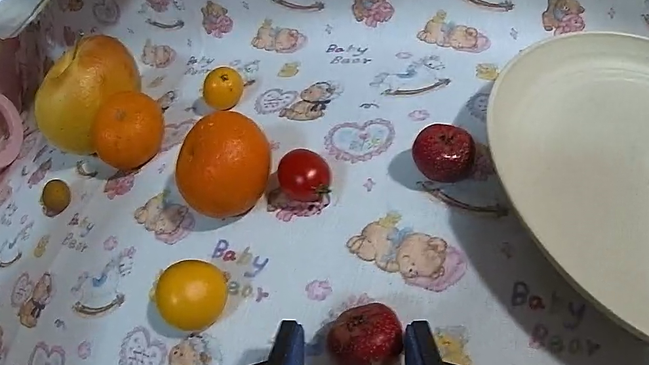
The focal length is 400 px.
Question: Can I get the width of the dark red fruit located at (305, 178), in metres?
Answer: 0.024 metres

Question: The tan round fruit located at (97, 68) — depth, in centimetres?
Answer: 21.2 centimetres

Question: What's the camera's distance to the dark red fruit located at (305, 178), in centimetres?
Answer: 17.4 centimetres

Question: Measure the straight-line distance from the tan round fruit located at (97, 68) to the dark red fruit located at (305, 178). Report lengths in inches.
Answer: 6.9 inches

